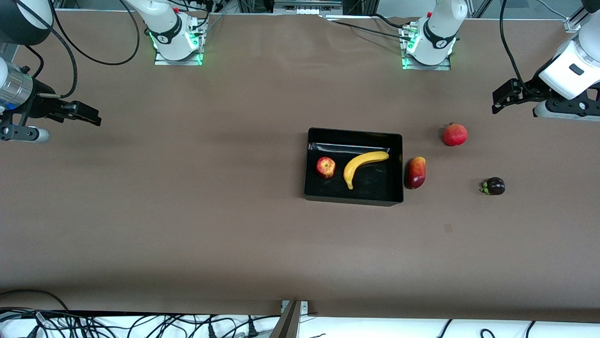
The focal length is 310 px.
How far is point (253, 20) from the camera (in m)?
1.323
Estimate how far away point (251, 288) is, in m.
0.985
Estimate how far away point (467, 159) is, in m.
1.126
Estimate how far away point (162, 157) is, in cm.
113.1
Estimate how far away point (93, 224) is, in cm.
105.2
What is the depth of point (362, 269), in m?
1.003
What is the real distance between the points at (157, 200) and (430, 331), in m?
0.996
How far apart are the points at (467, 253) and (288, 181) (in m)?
0.651
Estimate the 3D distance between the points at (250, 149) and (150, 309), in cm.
61.6
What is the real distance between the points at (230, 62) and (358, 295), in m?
1.010
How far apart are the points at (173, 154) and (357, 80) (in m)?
0.772
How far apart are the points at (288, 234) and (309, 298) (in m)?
0.210
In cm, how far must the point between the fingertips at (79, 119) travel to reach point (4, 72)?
23.6
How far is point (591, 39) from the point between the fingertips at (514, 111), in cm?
24.2
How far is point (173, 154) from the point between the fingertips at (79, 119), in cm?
40.4
